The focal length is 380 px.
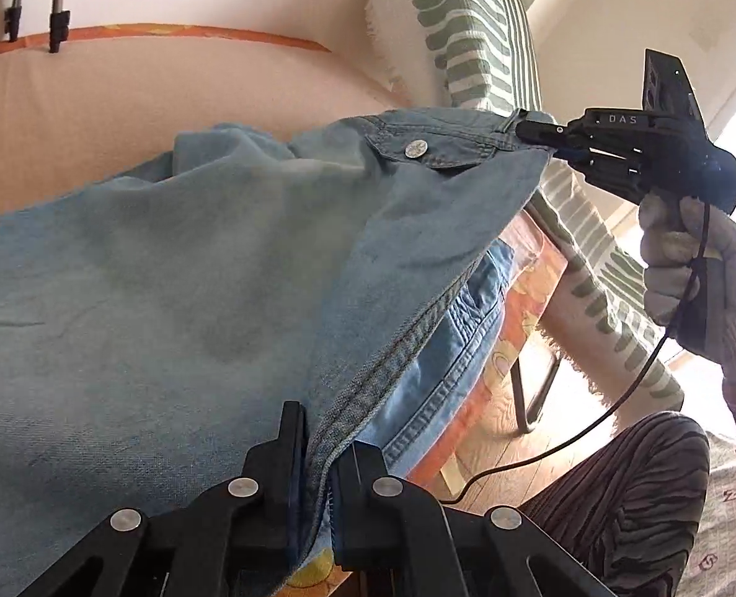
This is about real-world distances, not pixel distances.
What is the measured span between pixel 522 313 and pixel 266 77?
0.418 m

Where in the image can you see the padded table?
[12,108]

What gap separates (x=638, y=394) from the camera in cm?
48.1

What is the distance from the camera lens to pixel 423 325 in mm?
124

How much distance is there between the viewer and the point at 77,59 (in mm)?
276

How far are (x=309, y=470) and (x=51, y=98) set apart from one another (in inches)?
15.12

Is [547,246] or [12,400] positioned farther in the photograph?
[547,246]

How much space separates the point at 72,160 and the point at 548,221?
56.1 centimetres

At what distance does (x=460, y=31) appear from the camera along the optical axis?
510mm

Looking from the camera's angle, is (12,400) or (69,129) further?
(69,129)

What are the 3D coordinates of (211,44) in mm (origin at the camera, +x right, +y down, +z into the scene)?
(-211, -375, 434)

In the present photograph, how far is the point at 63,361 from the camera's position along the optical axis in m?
0.113

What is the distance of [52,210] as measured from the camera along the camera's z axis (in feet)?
0.495

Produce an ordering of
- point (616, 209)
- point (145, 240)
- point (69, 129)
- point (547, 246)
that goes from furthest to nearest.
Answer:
1. point (616, 209)
2. point (547, 246)
3. point (69, 129)
4. point (145, 240)

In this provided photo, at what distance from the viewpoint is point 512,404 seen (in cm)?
97.0

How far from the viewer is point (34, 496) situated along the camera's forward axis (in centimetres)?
7.7

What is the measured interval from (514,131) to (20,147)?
0.362m

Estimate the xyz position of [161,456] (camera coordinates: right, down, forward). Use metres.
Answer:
(-0.068, 0.053, 0.108)
